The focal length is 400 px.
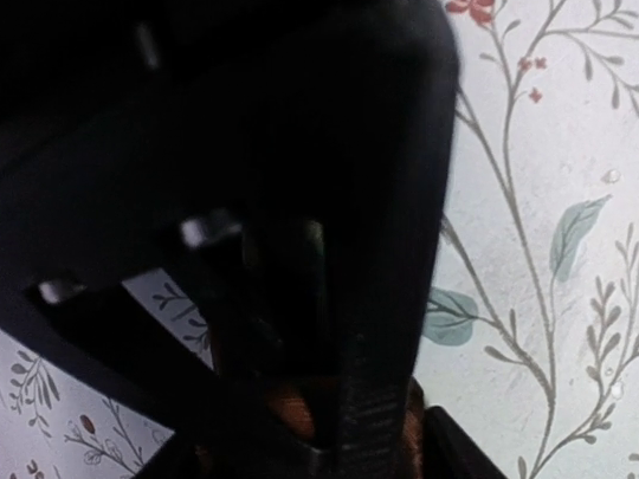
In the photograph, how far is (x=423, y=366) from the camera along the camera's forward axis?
0.098 metres

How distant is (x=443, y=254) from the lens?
0.098m

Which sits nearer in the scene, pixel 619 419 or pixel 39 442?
pixel 619 419

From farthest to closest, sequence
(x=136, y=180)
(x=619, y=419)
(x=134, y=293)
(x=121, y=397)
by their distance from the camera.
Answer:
(x=134, y=293), (x=619, y=419), (x=121, y=397), (x=136, y=180)

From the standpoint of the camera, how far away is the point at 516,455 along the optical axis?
0.299ft

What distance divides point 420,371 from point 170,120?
8.7 cm

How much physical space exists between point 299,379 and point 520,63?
9.9cm

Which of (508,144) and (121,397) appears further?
(508,144)

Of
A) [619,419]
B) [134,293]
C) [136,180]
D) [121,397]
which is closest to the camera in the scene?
[136,180]

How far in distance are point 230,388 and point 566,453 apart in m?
0.094

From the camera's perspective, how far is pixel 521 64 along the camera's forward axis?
0.095 meters

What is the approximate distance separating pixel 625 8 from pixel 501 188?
0.254ft

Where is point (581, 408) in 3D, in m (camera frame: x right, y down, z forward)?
(0.071, 0.047, 0.088)

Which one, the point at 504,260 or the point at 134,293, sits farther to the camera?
the point at 134,293

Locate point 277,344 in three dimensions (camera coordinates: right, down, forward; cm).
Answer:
(-0.9, 2.2, 8.3)

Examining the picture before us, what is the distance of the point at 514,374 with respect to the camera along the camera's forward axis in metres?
0.093

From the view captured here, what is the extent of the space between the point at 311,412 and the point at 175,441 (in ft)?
0.101

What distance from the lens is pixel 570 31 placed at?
0.299ft

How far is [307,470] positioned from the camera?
2.85 inches

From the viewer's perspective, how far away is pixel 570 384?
8.9cm

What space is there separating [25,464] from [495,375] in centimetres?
19.4

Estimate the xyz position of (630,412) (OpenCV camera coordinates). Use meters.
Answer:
(0.088, 0.050, 0.084)

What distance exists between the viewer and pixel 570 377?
0.292 feet
